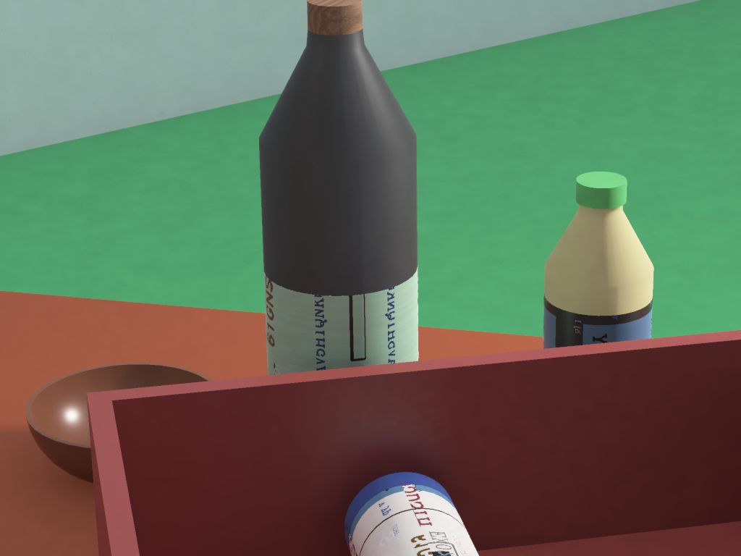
**depth from camera for the bottle near <339, 208>**
1.10 m

**How far from the camera would you say the spot at pixel <551, 235> is?**
3.42 m

**For this image, is the camera closer to the spot at pixel <181, 329> or not, when compared with the spot at pixel <419, 473>?**
No

**Tell me the distance between the bottle near <339, 208> and the spot at pixel <280, 316>.**
0.08 m

